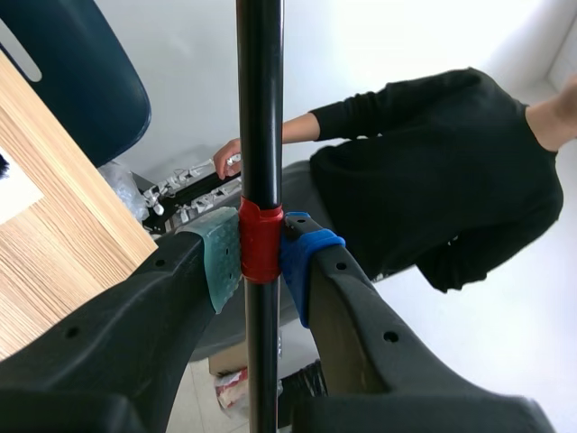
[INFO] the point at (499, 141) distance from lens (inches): 29.2
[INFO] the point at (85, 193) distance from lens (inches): 19.4
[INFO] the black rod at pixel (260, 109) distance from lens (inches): 4.0
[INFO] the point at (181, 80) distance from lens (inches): 58.6
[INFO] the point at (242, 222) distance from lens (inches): 4.6
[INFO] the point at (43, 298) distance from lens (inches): 14.5
